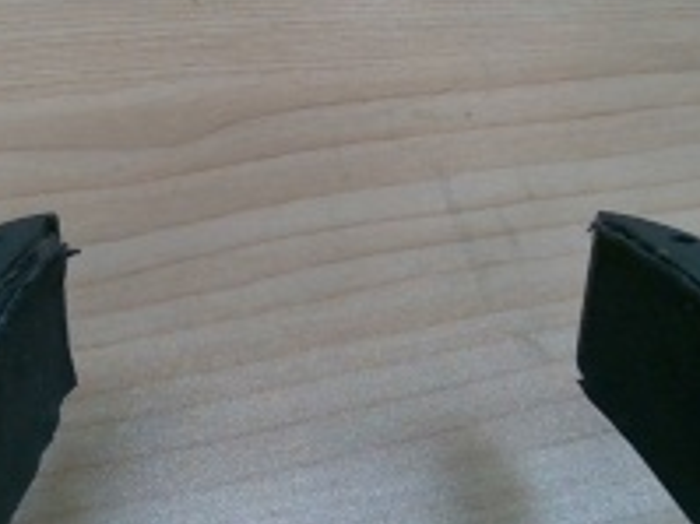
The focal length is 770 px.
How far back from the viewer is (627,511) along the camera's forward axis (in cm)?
12.4

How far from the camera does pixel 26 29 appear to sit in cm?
16.6

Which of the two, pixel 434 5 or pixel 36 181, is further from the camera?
pixel 434 5

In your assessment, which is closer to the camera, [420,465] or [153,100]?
[420,465]

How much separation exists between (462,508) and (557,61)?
0.110 metres

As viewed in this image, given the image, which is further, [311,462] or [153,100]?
[153,100]

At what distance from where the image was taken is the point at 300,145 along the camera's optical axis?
0.516 feet

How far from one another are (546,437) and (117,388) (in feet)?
0.228

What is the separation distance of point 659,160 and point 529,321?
0.055 meters

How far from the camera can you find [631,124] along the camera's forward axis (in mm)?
175

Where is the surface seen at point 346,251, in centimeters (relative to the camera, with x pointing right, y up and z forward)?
(-0.1, 0.2, 14.4)

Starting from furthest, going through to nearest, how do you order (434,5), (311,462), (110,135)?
(434,5) > (110,135) > (311,462)

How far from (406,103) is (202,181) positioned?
0.050 m

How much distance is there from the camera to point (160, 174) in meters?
0.147

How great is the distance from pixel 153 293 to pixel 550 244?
76 millimetres

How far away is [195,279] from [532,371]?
0.197 feet

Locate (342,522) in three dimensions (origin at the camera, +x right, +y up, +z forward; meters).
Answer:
(-0.001, -0.038, 0.116)

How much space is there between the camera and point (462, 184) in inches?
6.19

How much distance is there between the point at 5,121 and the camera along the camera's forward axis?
14.9 cm

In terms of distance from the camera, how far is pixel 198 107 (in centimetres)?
15.9

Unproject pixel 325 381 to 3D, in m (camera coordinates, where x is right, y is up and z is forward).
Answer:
(-0.005, -0.020, 0.128)

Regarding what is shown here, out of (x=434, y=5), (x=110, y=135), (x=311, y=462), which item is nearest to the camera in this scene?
(x=311, y=462)

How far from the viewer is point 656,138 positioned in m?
0.174
